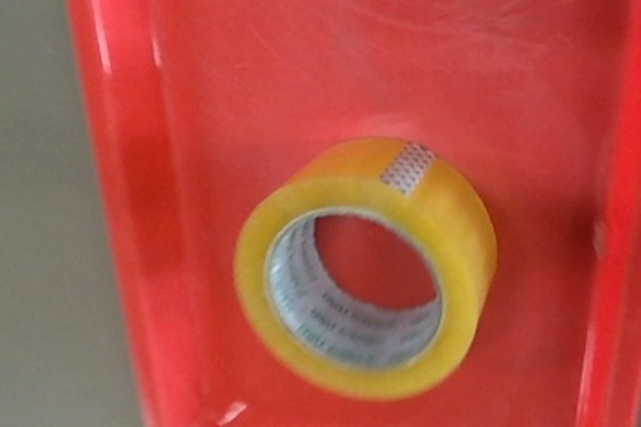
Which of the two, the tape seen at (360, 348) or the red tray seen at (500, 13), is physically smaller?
The tape
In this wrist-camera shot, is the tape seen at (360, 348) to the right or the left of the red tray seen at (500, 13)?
Left
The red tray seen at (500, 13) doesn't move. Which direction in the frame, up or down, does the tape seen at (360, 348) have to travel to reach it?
Up
